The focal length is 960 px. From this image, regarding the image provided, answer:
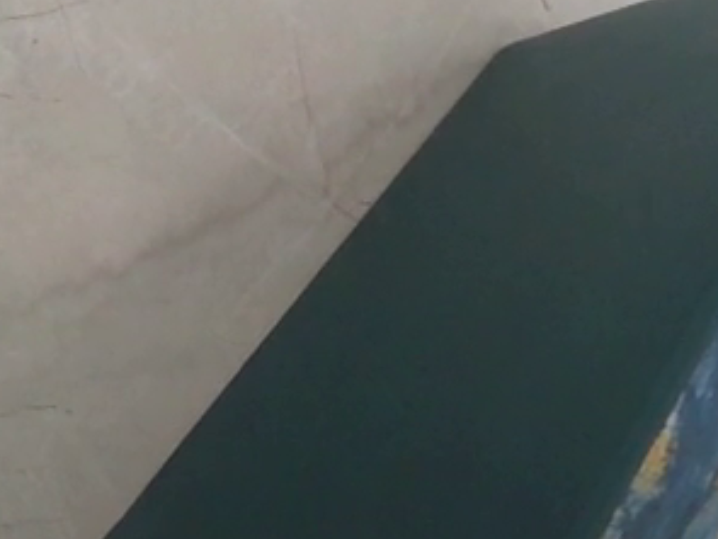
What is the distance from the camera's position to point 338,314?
0.143 m

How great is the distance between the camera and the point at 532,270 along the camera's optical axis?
120 mm

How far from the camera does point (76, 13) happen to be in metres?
0.135

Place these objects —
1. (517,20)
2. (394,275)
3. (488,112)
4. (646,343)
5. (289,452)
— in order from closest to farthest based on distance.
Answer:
(646,343) < (289,452) < (394,275) < (488,112) < (517,20)

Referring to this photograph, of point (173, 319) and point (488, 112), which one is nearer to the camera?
point (173, 319)

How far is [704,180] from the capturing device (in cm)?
11.3

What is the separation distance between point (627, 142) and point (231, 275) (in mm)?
61

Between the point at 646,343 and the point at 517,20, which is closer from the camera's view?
the point at 646,343

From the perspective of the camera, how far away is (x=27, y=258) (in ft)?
0.423

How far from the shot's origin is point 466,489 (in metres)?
0.096

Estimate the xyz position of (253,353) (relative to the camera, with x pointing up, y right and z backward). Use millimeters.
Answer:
(-13, -17, -152)

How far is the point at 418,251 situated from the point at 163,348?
1.60 inches

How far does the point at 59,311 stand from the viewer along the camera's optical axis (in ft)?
0.431

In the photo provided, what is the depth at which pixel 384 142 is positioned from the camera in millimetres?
172

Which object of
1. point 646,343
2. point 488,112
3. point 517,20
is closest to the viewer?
point 646,343

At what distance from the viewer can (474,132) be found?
0.164 meters

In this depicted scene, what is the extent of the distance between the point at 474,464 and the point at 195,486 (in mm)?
46

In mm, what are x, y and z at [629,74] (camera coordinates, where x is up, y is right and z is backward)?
(28, 38, -145)

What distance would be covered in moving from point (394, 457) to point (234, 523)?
0.076 ft

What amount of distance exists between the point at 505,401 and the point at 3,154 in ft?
0.246

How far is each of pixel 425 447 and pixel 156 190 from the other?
62 millimetres

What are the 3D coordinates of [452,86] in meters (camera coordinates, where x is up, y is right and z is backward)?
(0.034, 0.017, -0.184)
